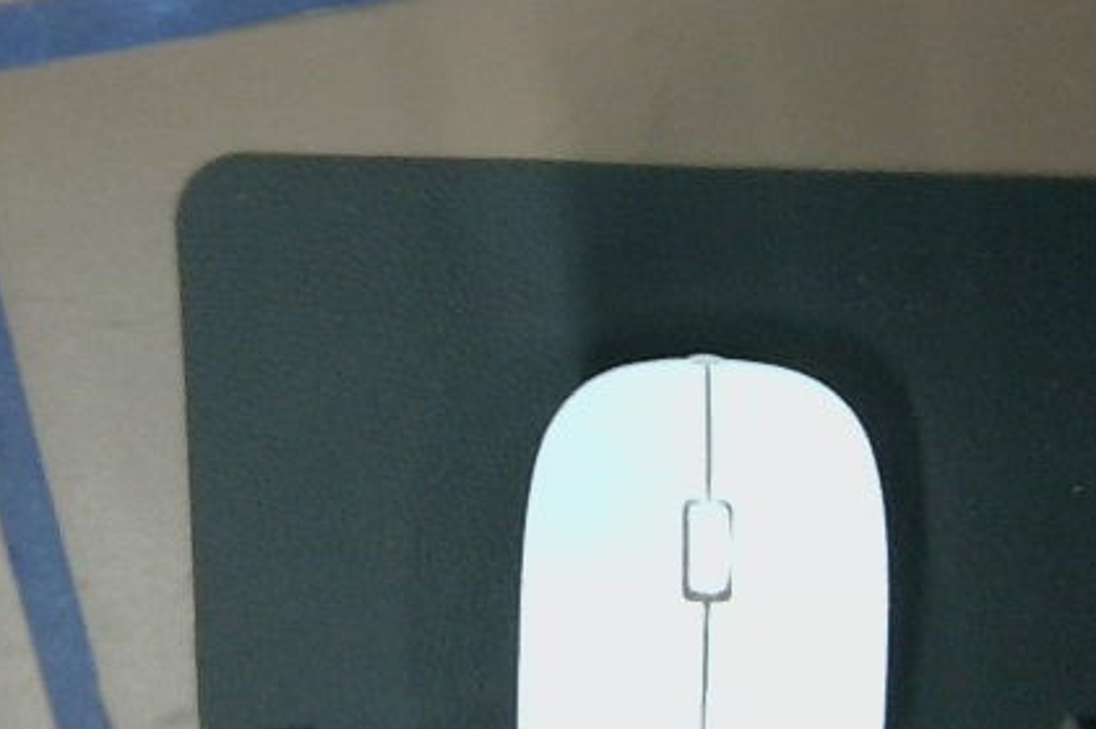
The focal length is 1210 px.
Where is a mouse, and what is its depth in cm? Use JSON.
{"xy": [704, 623], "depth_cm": 19.3}
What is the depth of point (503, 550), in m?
0.208
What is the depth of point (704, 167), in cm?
19.6
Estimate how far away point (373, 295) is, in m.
0.200
